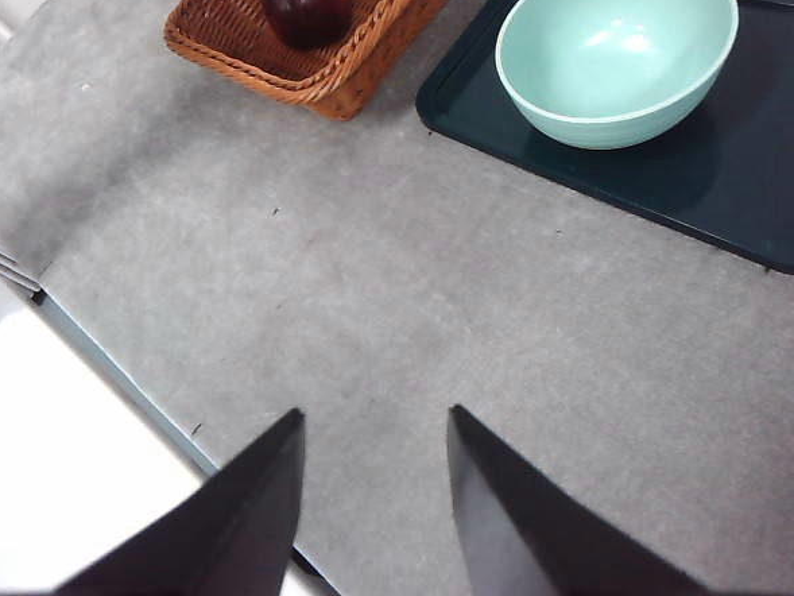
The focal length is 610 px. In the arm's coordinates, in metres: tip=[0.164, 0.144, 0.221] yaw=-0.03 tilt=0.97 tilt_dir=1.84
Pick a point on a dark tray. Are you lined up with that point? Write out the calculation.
Dark tray: pixel (715, 178)
Spot straight below the gripper: (542, 550)
Gap right in the picture ≈ 0.115 m
Gap up in the picture ≈ 0.178 m
Picture right, in the arm's axes = (cos(yaw), sin(yaw)) = (cos(-0.03), sin(-0.03)) = (1.000, -0.030)
Picture up, in the arm's axes = (-sin(yaw), cos(yaw)) = (0.030, 1.000)
Move = gap right × picture right + gap up × picture up = 0.115 × (1.000, -0.030) + 0.178 × (0.030, 1.000) = (0.120, 0.175) m
Goal = tip + move = (0.164, 0.144) + (0.120, 0.175) = (0.284, 0.319) m
Length of the move = √(0.120² + 0.175²) = 0.212 m
Lined up (within 0.02 m)? 0.212 ≥ 0.02, so no
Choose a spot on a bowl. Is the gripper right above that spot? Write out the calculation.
Bowl: pixel (615, 46)
Spot straight below the gripper: (542, 550)
Gap right in the picture ≈ 0.085 m
Gap up in the picture ≈ 0.281 m
Picture right, in the arm's axes = (cos(yaw), sin(yaw)) = (cos(-0.03), sin(-0.03)) = (1.000, -0.030)
Picture up, in the arm's axes = (-sin(yaw), cos(yaw)) = (0.030, 1.000)
Move = gap right × picture right + gap up × picture up = 0.085 × (1.000, -0.030) + 0.281 × (0.030, 1.000) = (0.093, 0.278) m
Goal = tip + move = (0.164, 0.144) + (0.093, 0.278) = (0.257, 0.422) m
Length of the move = √(0.093² + 0.278²) = 0.293 m
Lined up (within 0.02 m)? 0.293 ≥ 0.02, so no
